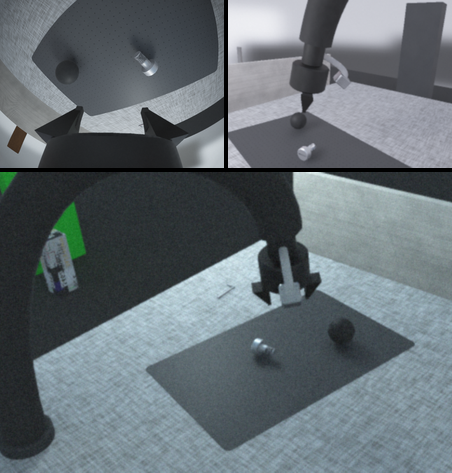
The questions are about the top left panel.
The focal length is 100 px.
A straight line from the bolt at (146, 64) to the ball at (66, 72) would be 13.6cm long.
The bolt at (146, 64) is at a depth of 15.0cm.
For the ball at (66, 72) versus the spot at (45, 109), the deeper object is the spot at (45, 109).
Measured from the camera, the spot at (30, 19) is 12.3cm away.
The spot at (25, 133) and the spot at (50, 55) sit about 147.1cm from each other.
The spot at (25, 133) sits 82.8cm from the camera.
